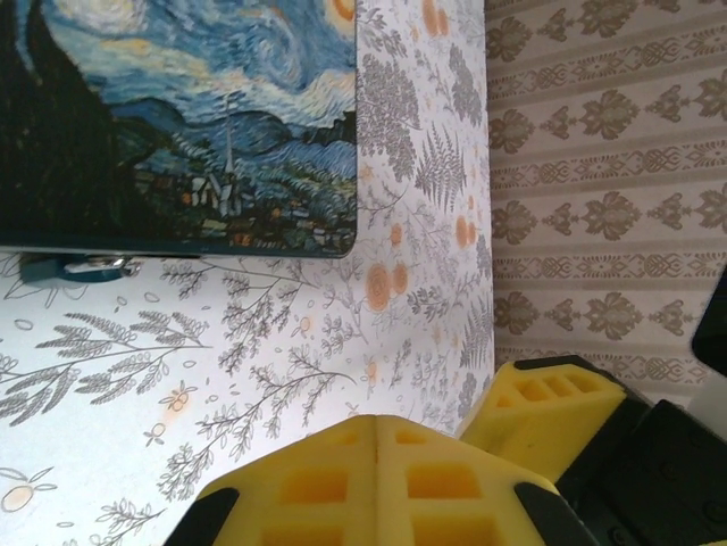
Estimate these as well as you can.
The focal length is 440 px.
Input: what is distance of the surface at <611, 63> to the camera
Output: Maybe 611 mm.
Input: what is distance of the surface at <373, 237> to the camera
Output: Maybe 356 mm.
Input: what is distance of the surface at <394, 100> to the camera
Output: Maybe 391 mm.
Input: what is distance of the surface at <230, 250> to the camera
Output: Maybe 133 mm.
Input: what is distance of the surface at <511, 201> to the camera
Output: Maybe 686 mm.
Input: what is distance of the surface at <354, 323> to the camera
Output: Maybe 331 mm.
